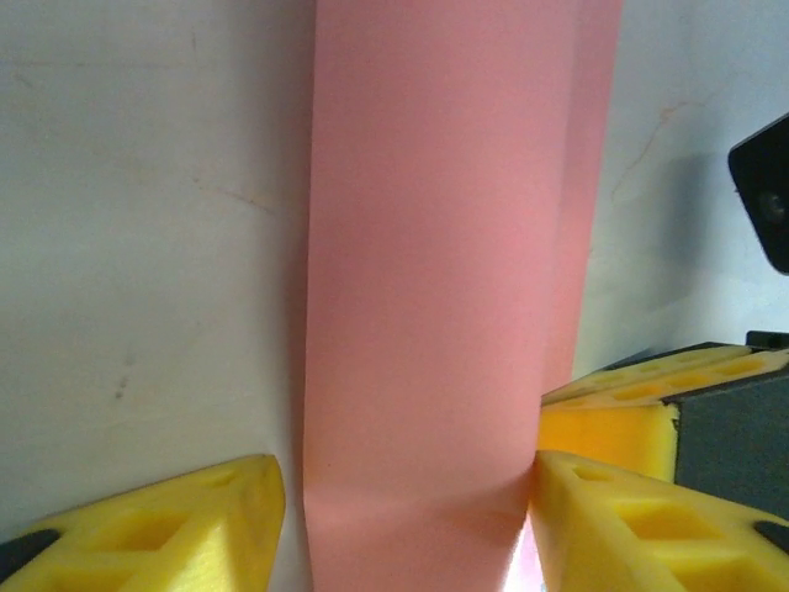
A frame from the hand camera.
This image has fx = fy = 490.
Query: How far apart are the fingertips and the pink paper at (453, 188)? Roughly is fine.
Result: ~0.06 metres
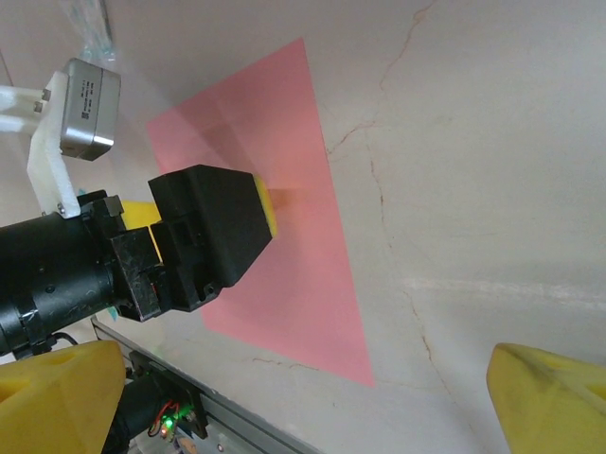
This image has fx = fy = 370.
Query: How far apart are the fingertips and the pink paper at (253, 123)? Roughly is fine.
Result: ~0.16 metres
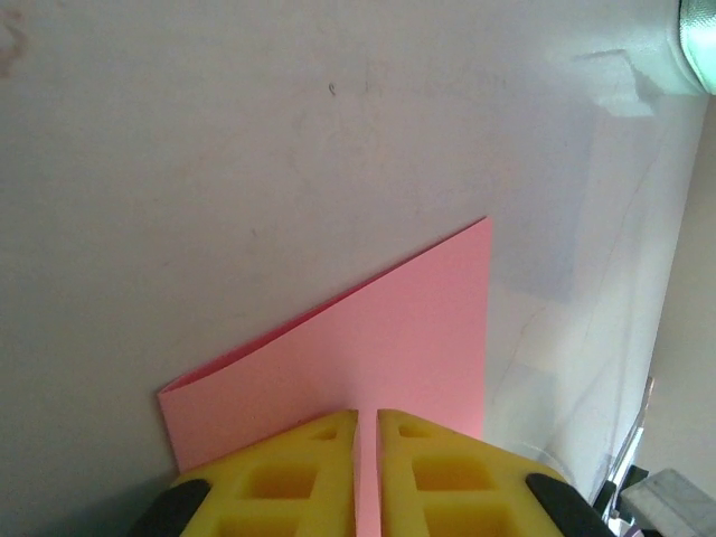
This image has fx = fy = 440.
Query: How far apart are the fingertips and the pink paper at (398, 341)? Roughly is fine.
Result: ~0.02 metres
